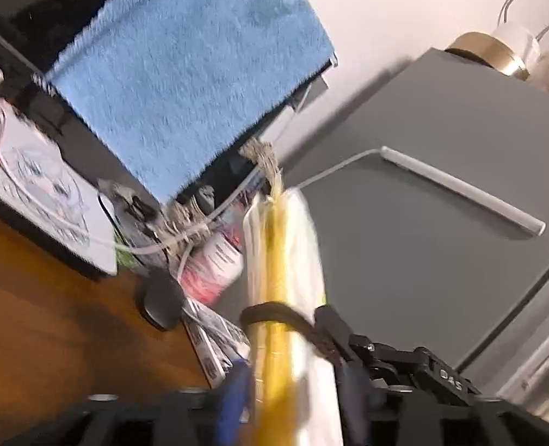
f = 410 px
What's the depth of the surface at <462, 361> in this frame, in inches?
Estimated at 16.9 inches.
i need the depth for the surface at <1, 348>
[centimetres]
Around 21.7 centimetres.
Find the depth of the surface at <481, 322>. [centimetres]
Estimated at 44.0 centimetres.
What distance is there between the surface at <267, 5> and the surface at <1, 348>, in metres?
Roughly 0.526 metres.
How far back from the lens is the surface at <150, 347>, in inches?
It's about 15.5 inches away.
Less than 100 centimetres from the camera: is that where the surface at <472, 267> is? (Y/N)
Y.
